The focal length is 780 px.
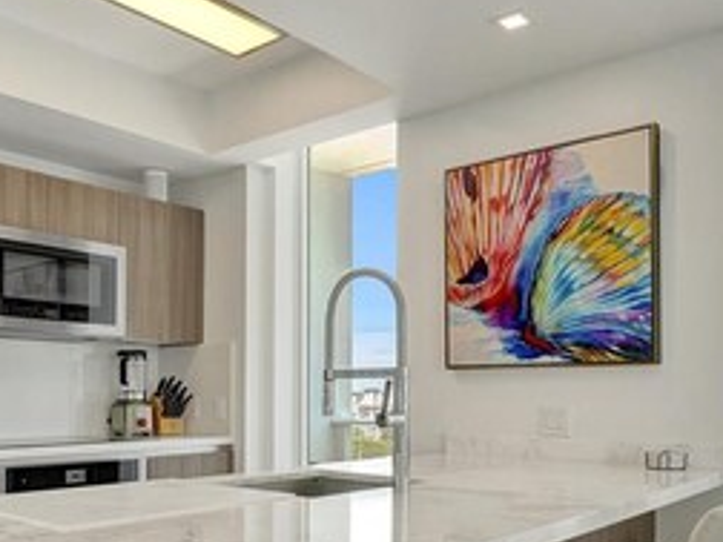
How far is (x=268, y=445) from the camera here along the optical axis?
417 cm

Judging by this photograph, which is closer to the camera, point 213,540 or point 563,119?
point 213,540

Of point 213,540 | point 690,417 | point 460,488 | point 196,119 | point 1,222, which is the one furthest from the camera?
point 196,119

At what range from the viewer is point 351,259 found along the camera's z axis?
4367mm

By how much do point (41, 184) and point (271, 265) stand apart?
1270 millimetres

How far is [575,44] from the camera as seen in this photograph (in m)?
2.84

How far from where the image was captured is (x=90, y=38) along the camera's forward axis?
348 centimetres

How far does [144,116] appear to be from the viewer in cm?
381

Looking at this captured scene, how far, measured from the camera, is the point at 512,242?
302 cm

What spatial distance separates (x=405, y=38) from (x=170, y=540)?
2036 millimetres

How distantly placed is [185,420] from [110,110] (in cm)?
169

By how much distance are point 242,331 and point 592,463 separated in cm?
205

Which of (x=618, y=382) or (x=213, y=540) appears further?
(x=618, y=382)

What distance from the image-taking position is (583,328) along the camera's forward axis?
283cm

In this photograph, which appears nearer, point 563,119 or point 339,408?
point 563,119

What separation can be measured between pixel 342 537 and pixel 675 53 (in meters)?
2.27

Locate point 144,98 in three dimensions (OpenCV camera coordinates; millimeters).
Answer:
(-1051, -798, 3828)

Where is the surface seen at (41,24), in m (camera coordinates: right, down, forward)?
(-1.34, -1.00, 3.33)

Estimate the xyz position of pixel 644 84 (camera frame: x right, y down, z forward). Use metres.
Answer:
(0.94, -0.61, 2.89)

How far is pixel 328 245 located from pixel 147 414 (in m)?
1.38

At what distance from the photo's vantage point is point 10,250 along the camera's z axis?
10.9 ft

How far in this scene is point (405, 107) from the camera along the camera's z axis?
11.1 feet

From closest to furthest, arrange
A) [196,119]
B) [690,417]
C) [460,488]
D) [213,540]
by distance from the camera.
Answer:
[213,540] < [460,488] < [690,417] < [196,119]
